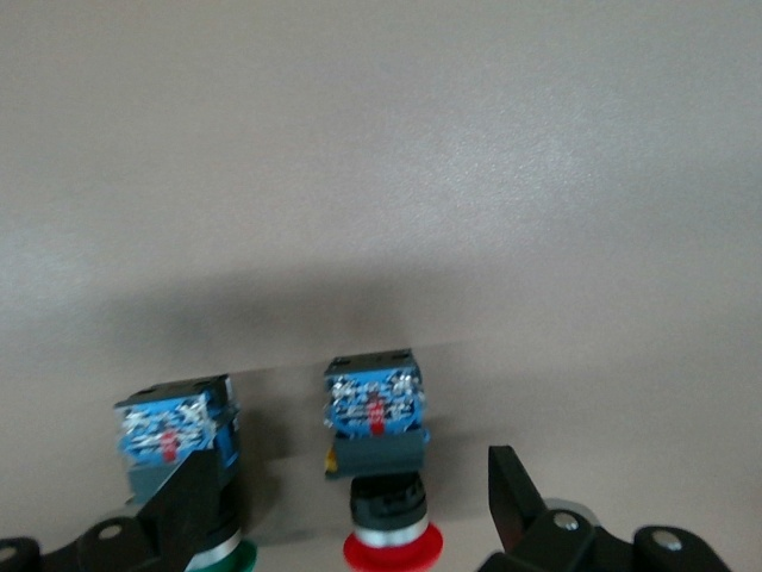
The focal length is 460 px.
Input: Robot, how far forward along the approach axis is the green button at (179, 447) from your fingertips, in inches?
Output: 0.2 inches
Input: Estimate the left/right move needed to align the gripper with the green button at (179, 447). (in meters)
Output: 0.064 meters left
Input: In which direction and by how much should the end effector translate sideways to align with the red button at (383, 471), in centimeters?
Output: 1.1 centimeters right
